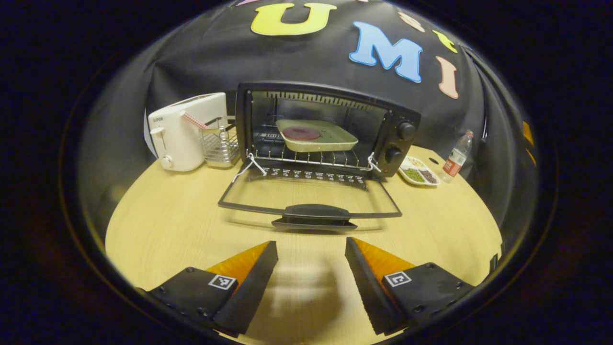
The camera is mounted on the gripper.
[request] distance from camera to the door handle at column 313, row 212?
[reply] Estimated at 20.2 centimeters.
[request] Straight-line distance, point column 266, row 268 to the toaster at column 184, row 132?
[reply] Straight line: 31.7 centimeters.
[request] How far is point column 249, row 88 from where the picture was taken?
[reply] Roughly 20.2 centimeters.
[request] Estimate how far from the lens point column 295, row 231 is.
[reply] 22.0 centimeters from the camera.
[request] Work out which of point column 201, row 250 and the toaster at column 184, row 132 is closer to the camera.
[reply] point column 201, row 250
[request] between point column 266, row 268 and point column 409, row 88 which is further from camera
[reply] Point column 409, row 88 sits farther back.
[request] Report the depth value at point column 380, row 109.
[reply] Roughly 23.1 centimeters.
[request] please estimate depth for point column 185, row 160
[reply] It's 27.1 centimeters away.
